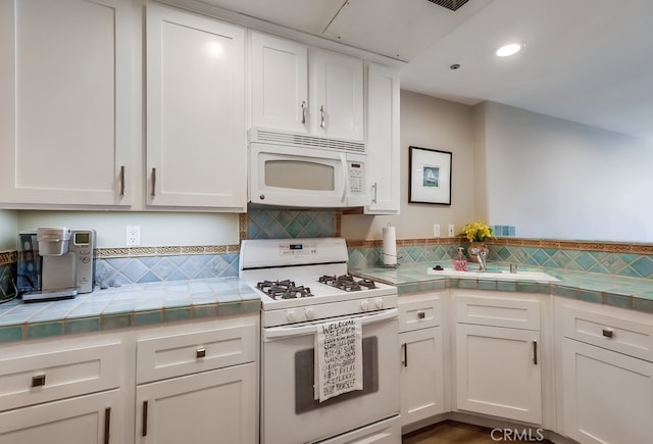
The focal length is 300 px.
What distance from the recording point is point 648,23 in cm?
175

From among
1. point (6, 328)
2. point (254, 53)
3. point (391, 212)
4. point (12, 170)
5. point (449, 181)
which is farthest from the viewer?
point (449, 181)

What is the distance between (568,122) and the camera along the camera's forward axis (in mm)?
3387

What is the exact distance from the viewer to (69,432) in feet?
3.60

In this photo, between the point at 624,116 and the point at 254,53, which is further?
the point at 624,116

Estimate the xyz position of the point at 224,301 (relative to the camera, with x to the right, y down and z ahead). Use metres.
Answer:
(-0.45, 0.35, 1.34)

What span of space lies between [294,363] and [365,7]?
179 cm

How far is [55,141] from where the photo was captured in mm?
1314

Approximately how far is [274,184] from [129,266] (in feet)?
3.03

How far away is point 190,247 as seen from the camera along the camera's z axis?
5.92 ft

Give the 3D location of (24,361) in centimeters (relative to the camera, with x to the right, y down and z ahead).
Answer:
(-105, 48, 105)

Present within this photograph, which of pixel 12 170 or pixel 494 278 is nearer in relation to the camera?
pixel 12 170

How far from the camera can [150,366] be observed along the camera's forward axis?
47.5 inches

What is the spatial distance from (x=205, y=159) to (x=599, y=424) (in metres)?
2.39

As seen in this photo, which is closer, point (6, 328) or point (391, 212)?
point (6, 328)

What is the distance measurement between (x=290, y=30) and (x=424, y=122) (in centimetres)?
146

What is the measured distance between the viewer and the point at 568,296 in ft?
5.35

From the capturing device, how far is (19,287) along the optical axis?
4.44 ft

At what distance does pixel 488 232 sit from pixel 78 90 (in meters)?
2.85

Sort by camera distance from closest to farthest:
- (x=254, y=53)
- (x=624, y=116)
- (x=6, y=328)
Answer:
1. (x=6, y=328)
2. (x=254, y=53)
3. (x=624, y=116)

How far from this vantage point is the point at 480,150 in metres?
2.85

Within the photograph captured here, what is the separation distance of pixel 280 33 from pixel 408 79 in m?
1.15

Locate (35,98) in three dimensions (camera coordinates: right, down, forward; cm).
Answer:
(-124, -52, 128)
